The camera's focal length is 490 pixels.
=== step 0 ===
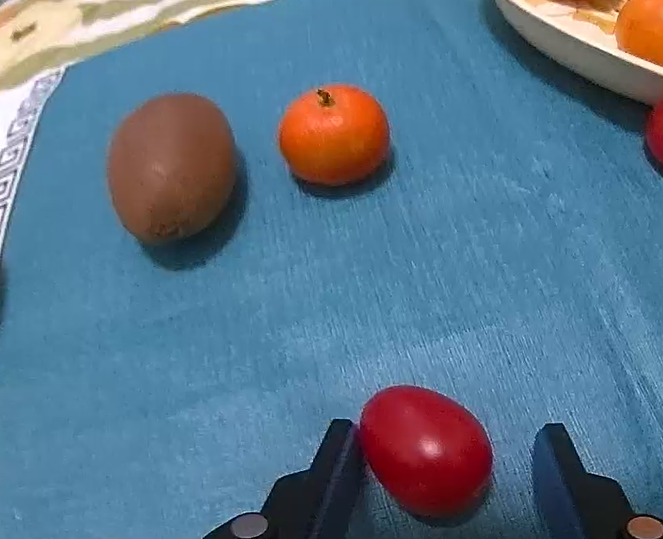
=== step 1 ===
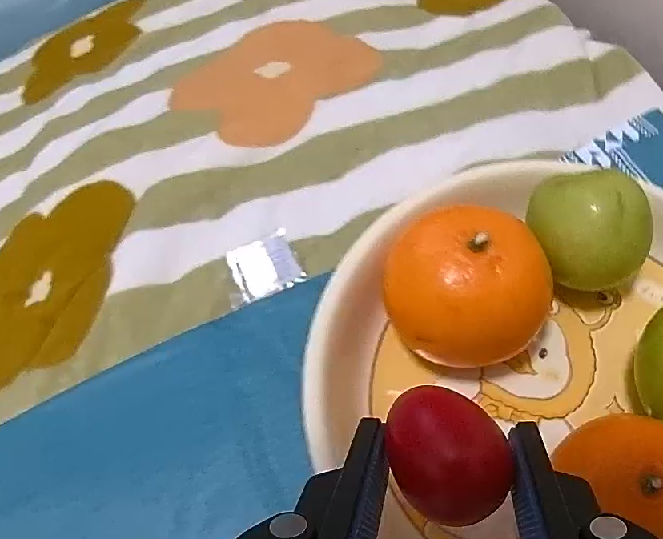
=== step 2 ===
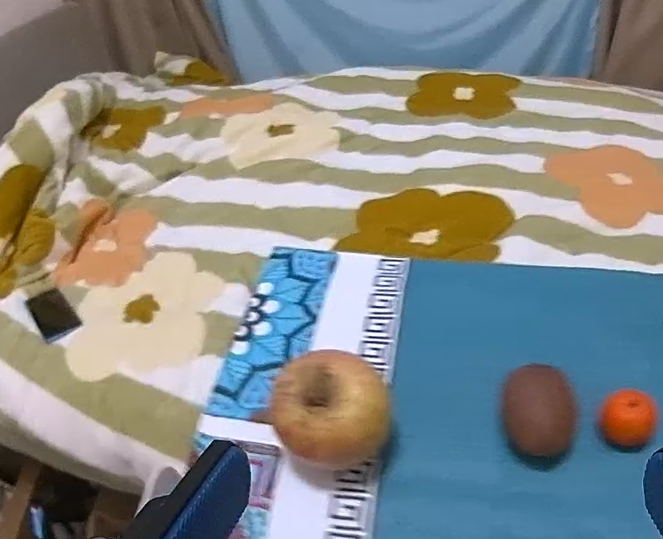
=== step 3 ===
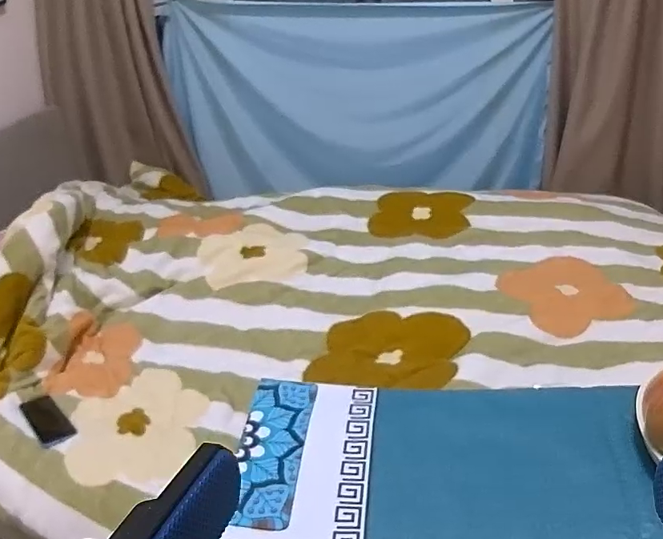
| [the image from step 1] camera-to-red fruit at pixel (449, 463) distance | 94 mm |
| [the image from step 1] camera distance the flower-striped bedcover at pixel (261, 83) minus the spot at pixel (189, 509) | 461 mm |
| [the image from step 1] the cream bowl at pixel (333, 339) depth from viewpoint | 168 mm |
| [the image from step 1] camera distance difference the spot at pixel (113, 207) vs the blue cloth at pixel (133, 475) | 351 mm |
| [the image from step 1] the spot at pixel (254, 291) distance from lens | 446 mm |
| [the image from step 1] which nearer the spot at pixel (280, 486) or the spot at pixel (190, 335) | the spot at pixel (280, 486) |
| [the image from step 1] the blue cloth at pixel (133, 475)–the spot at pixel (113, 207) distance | 419 mm |
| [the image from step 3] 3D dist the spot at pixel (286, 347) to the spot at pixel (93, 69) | 1275 mm |
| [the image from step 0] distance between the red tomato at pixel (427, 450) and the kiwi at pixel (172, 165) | 116 mm |
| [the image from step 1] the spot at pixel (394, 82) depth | 605 mm |
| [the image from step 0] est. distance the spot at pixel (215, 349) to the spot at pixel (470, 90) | 149 mm |
